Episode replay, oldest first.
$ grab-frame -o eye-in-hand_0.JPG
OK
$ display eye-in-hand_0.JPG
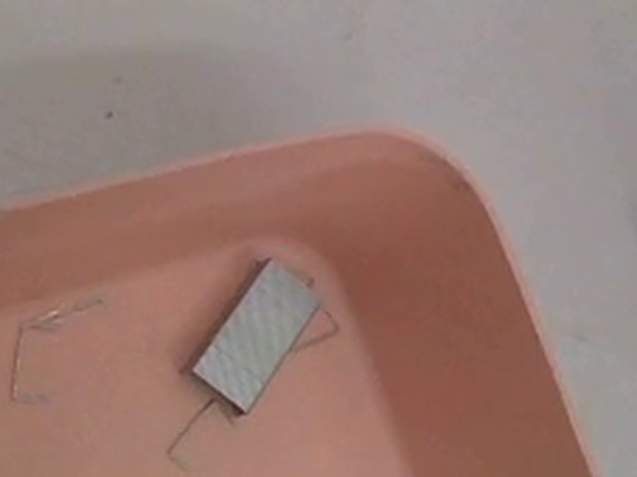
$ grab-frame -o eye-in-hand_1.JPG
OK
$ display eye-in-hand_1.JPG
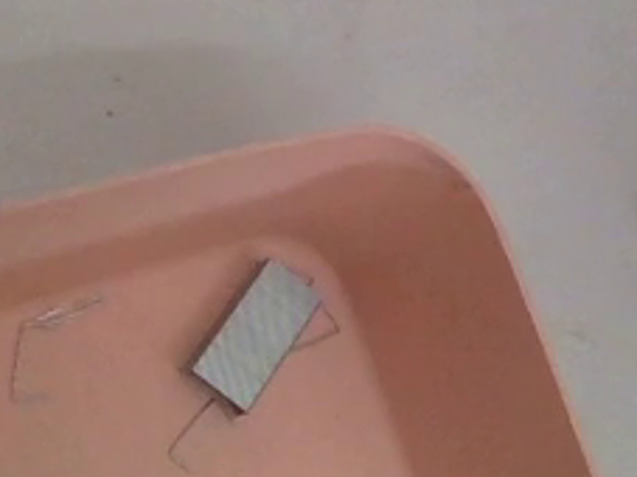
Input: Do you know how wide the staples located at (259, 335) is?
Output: 1.2 cm.
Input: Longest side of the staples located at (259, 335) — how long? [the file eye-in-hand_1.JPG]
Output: 2.6 cm.
